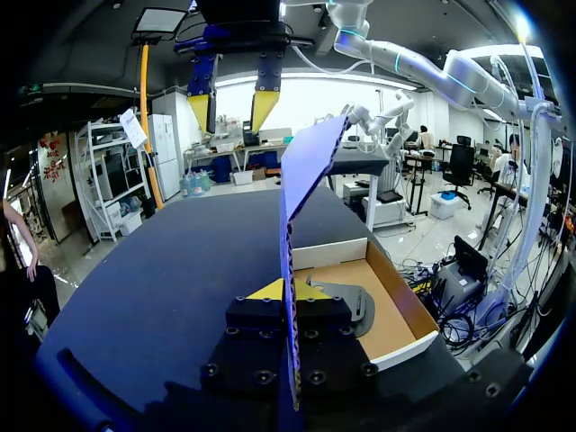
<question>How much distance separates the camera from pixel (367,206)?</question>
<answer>168.6 centimetres</answer>
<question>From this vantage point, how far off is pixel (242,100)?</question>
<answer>416.3 centimetres</answer>
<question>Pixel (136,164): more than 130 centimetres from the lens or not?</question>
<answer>yes</answer>
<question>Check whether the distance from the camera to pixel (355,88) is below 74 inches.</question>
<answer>no</answer>
